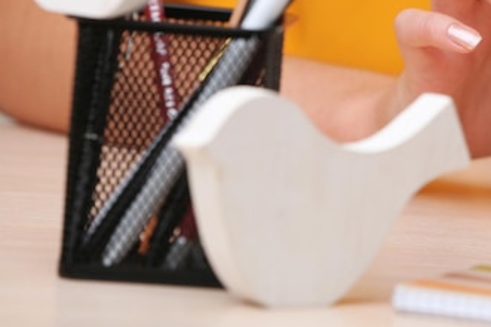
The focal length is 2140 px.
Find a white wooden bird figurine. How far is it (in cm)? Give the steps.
Location: (306, 190)
Edge pixels: (196, 214), (469, 155)
Size in pixels = √((469 − 196)² + (214 − 155)²) = 279 px
Physical size ≈ 9.4 cm
Distance = focal length × physical size / size in pixels = 2140 × 9.4 / 279 = 72.1 cm
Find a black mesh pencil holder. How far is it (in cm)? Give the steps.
Location: (138, 137)
Edge pixels: (103, 277), (189, 9)
Size in pixels = √((189 − 103)² + (277 − 9)²) = 281 px
Physical size ≈ 10.1 cm
Distance = focal length × physical size / size in pixels = 2140 × 10.1 / 281 = 76.9 cm
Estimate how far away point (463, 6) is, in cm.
100.3
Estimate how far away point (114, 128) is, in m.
0.769
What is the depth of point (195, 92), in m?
0.766
